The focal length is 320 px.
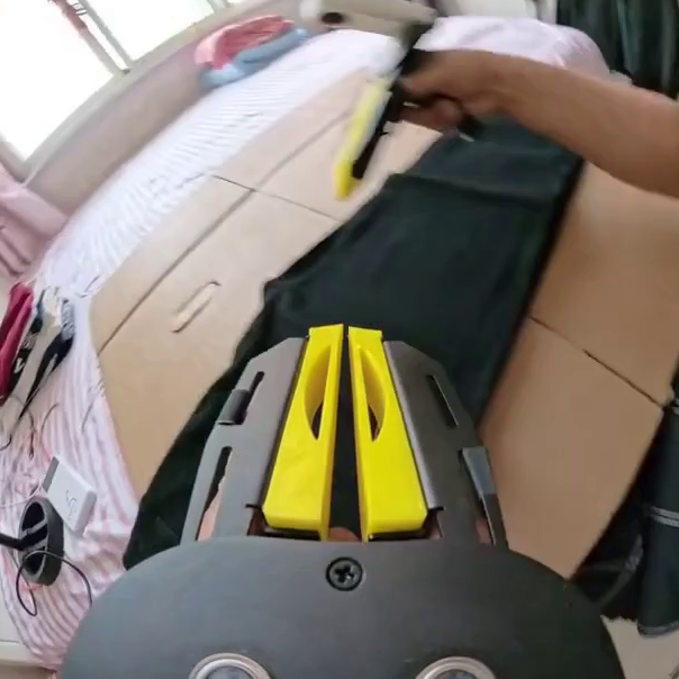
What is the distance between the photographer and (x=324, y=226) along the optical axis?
2.370 feet

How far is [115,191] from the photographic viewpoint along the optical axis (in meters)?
1.930

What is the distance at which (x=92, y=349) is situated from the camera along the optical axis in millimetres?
940

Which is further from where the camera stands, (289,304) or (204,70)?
(204,70)

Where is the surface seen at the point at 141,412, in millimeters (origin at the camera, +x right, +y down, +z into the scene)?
(-486, 180, 675)

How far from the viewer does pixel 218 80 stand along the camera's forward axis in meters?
2.346

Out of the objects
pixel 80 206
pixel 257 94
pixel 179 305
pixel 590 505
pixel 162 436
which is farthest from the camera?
pixel 80 206

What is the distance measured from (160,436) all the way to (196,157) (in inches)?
62.96

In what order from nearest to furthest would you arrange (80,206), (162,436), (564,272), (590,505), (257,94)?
(590,505) → (564,272) → (162,436) → (257,94) → (80,206)

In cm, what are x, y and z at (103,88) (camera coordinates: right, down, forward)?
(-238.1, -253.1, 201.1)

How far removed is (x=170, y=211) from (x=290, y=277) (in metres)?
0.873

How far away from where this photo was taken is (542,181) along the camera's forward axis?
21.31 inches

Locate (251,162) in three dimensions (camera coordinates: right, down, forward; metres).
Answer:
(-0.337, -0.678, 1.073)

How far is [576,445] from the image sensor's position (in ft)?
1.169

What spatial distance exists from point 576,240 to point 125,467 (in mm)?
1099

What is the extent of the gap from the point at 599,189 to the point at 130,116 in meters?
3.804

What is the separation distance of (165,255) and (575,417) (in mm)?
1181

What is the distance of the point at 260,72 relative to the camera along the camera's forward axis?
2140mm

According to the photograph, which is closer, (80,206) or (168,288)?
(168,288)

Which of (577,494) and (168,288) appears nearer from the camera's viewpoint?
(577,494)

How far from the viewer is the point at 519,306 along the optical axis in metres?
0.464

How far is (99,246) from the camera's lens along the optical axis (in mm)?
1440

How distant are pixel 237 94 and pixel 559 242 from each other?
8.333 feet
